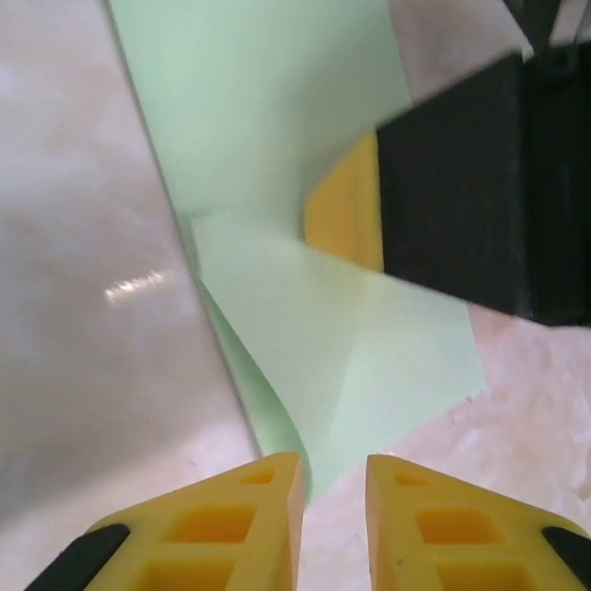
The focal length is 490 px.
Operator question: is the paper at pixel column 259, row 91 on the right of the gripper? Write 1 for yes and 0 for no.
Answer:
0
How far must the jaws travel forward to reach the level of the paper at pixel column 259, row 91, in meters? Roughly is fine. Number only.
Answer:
0.09
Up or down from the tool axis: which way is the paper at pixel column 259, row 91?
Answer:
up
